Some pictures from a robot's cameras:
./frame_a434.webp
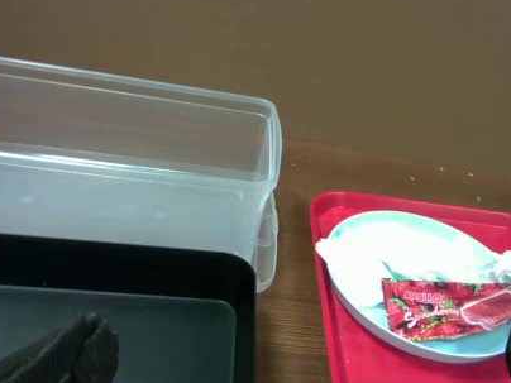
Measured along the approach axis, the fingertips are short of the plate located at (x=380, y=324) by 17.1 cm.
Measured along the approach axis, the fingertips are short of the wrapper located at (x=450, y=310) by 18.2 cm.
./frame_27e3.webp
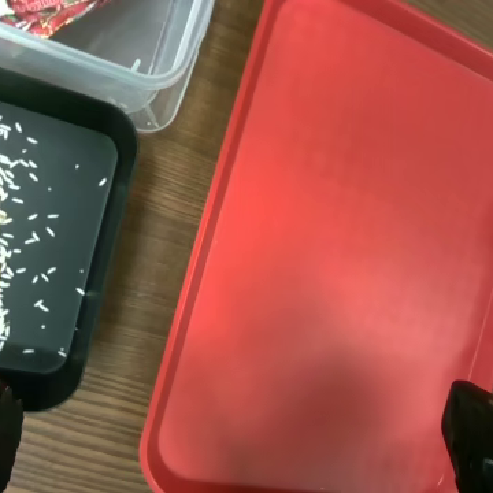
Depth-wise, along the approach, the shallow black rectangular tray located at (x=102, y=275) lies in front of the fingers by 17.8 cm.
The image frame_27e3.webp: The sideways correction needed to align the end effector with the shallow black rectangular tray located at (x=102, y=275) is 8.4 cm left.
